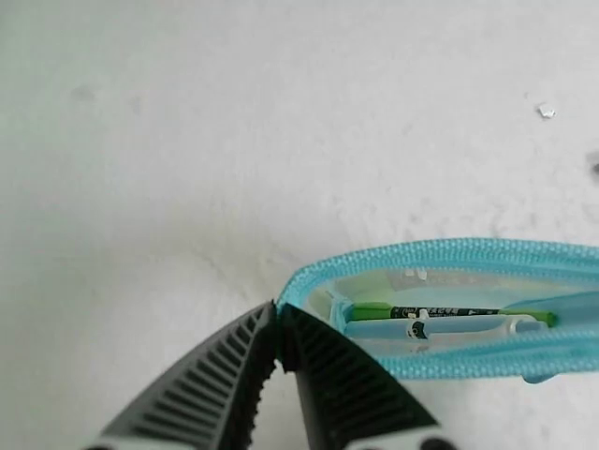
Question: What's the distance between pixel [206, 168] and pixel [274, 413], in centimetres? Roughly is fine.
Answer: 18 centimetres

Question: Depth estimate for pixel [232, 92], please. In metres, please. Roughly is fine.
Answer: 0.32 metres

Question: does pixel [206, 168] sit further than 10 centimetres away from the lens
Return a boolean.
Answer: True

